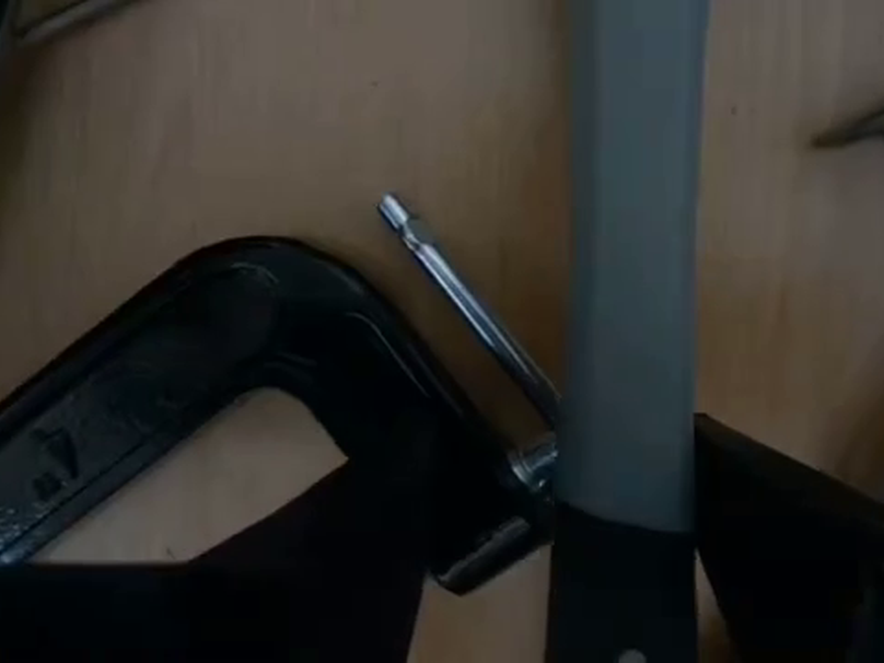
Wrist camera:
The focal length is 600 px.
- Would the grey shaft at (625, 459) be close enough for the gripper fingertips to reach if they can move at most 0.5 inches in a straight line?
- nope
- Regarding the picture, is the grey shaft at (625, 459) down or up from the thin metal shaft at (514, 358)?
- down
